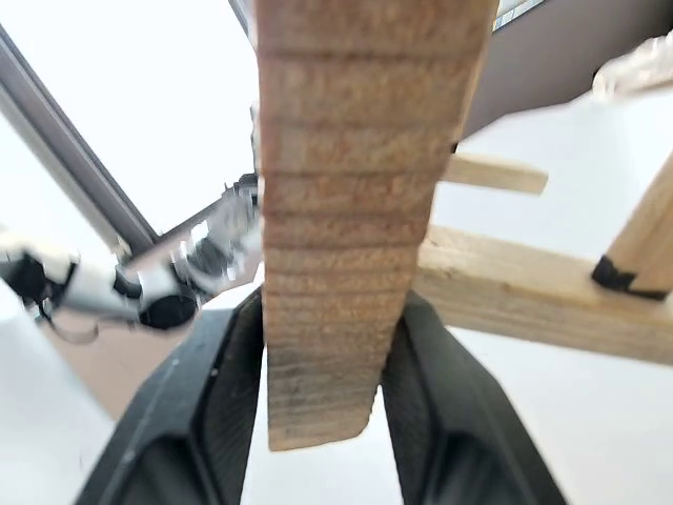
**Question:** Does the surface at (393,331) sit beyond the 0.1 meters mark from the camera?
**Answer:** No

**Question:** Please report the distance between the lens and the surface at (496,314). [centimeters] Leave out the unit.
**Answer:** 9.6

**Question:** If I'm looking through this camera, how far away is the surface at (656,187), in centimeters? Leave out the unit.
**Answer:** 8.9

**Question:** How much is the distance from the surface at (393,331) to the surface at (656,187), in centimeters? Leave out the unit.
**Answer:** 8.7

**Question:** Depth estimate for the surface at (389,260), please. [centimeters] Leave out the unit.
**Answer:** 6.5

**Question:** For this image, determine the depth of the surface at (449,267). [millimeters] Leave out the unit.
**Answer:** 92

